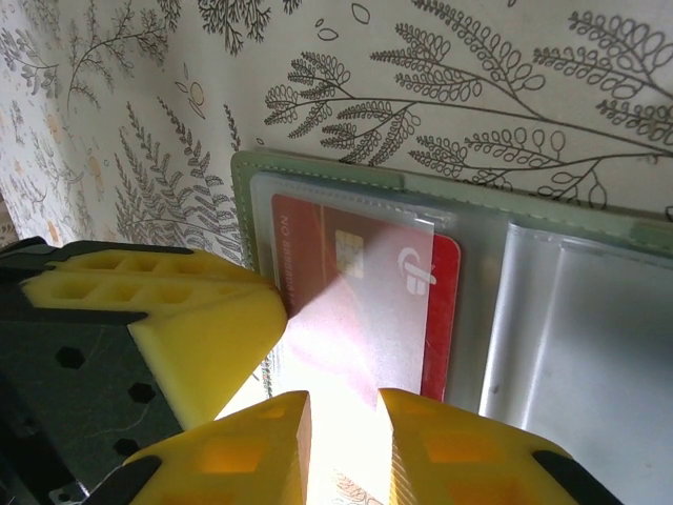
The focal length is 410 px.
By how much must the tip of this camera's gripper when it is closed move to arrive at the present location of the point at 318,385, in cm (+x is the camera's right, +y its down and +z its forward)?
(-0.9, 1.0, 4.6)

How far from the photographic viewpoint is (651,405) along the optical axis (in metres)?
0.070

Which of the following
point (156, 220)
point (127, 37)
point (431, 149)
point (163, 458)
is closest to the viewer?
point (163, 458)

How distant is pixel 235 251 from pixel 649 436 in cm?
12.9

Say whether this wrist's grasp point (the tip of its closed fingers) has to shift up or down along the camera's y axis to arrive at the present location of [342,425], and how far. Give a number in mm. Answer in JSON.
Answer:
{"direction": "down", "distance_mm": 23}

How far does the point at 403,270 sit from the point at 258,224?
56mm

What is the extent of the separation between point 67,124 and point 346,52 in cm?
21.2

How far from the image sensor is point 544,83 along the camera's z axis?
2.67 inches

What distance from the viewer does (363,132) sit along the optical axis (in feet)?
0.315

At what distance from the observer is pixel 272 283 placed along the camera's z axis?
0.124 meters

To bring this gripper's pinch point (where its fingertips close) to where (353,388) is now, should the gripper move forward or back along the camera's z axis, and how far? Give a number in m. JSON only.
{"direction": "forward", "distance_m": 0.033}

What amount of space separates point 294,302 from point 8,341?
72 millimetres

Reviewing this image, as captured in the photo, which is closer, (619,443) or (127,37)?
(619,443)

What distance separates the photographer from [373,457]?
0.134 meters

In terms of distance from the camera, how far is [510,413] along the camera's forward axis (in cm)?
8.9

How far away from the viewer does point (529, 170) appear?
7.4cm

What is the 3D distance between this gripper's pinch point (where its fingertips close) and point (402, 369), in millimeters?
21

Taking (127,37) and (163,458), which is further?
(127,37)

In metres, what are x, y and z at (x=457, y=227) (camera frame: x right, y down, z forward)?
(0.024, -0.005, 0.084)

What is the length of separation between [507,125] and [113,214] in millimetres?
224

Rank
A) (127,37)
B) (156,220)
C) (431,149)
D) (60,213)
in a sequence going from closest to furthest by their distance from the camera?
(431,149) → (127,37) → (156,220) → (60,213)

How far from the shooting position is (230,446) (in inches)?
2.75

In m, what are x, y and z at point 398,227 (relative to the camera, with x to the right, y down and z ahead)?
(0.013, -0.006, 0.093)

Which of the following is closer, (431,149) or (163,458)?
(163,458)

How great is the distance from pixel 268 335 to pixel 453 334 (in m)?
0.052

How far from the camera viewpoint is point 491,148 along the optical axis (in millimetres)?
77

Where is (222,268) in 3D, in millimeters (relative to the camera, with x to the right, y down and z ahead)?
(-36, 5, 125)
